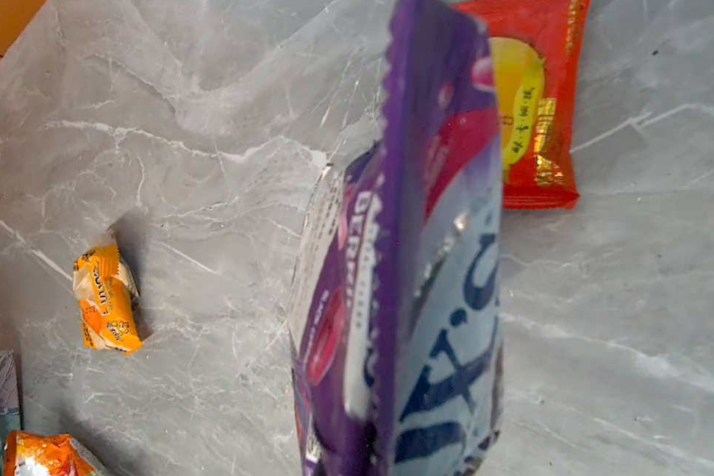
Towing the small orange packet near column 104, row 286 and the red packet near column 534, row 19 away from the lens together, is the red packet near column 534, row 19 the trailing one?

Yes

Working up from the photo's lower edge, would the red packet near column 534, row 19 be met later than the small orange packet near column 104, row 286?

Yes

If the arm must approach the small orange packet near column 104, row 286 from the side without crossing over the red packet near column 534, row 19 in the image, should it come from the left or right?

Left

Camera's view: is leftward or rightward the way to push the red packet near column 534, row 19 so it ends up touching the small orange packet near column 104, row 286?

Leftward

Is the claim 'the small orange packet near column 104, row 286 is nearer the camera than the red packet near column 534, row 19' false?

Yes

